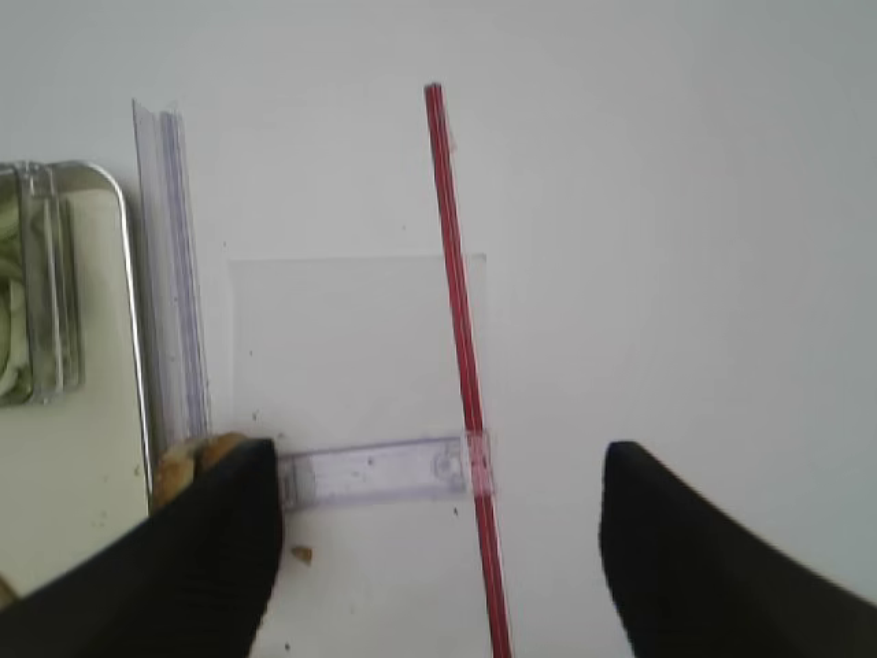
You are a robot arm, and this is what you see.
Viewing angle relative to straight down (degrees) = 4
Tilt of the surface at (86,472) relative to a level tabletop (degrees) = 0
